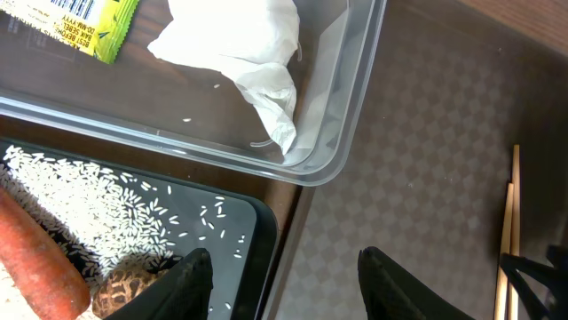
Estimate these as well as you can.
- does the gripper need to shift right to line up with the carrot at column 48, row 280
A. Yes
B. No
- B. No
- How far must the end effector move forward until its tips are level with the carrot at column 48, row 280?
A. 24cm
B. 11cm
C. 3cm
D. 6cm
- D. 6cm
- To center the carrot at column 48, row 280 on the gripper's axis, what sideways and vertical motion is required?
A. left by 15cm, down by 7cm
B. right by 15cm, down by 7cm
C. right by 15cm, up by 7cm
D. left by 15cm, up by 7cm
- A. left by 15cm, down by 7cm
